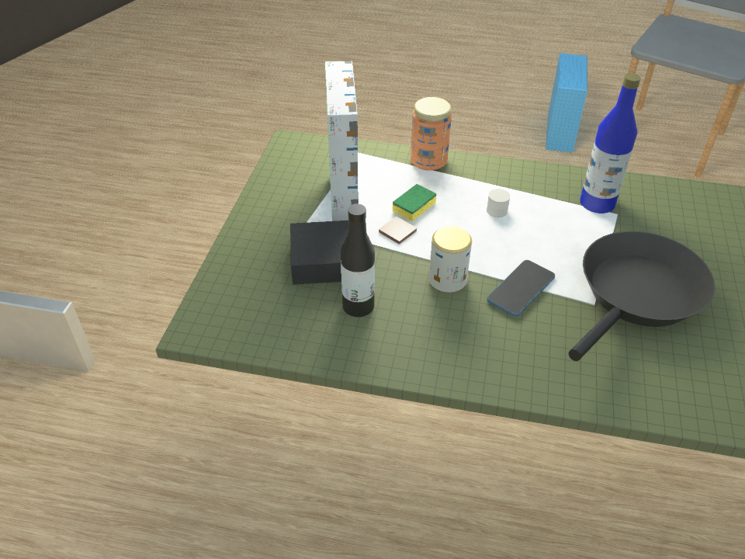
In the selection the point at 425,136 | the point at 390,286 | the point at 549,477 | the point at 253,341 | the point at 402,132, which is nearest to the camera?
the point at 253,341

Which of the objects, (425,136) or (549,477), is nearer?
(425,136)

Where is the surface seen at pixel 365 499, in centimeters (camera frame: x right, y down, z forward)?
(-2.0, 60.6, 201.0)

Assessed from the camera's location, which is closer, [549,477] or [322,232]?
[322,232]

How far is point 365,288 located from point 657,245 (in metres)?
0.60

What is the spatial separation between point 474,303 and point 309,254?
0.33 m

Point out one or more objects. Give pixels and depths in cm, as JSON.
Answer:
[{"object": "jar", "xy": [431, 133], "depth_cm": 159.7}, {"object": "box", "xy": [317, 251], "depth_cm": 139.9}]

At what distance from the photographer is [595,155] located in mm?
1491

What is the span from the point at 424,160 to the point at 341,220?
0.936ft

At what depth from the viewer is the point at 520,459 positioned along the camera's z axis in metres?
2.10

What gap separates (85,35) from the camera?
156.35 inches

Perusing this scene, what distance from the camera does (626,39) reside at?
3.96 meters

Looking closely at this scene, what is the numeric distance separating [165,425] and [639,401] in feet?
4.76

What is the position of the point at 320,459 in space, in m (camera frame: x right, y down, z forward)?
(-0.148, 0.517, 2.100)

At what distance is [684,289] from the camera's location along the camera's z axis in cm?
139.6

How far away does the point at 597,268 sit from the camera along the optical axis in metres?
1.44

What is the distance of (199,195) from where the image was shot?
9.752 ft

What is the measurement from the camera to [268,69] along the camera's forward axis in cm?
371.2
